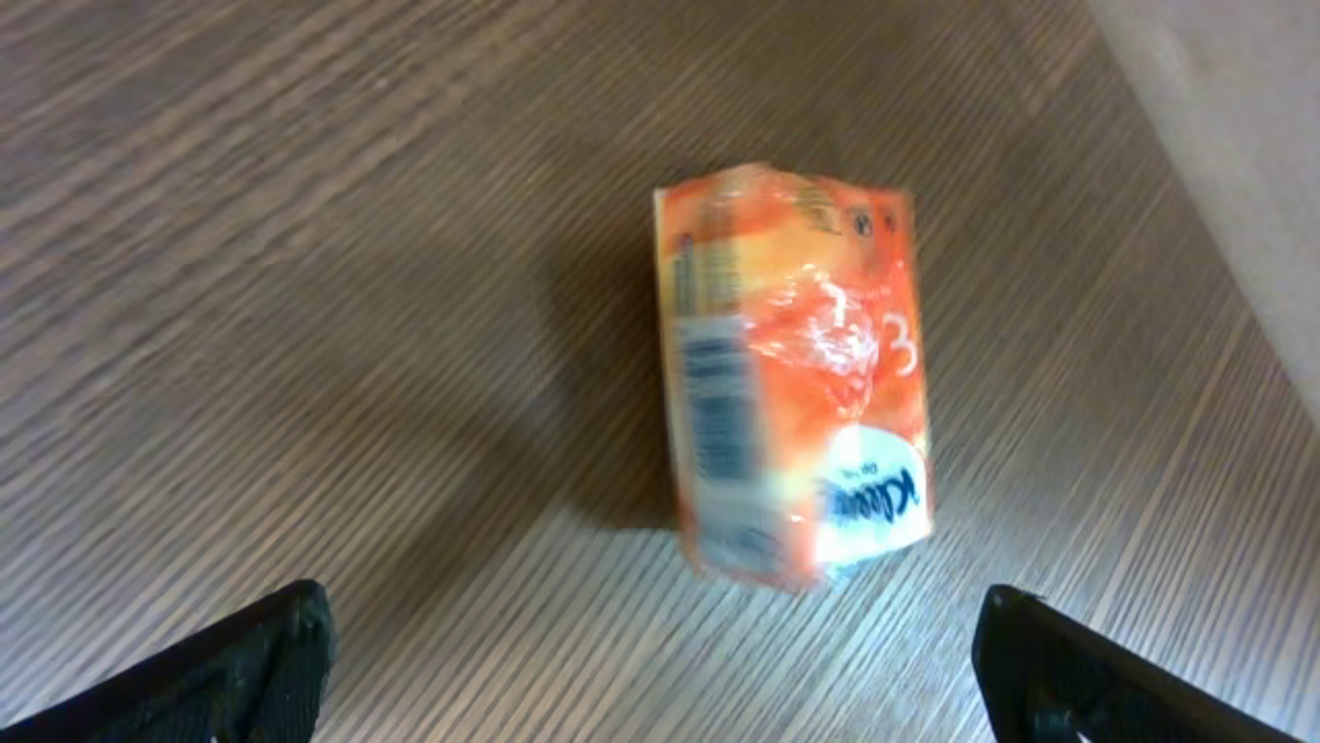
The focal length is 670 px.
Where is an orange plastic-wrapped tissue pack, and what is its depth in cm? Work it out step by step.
Position in the image: (795, 382)
Endpoints: (778, 170), (809, 587)
Apparent size = √((809 - 778)² + (587 - 170)²) = 418 px
Physical size ≈ 7.6 cm
Distance = focal length × physical size / apparent size = 670 × 7.6 / 418 = 12.2 cm
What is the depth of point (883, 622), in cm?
16.3
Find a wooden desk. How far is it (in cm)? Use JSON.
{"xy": [310, 246], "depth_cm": 11.3}
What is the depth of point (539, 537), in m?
0.128
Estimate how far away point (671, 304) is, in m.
0.120
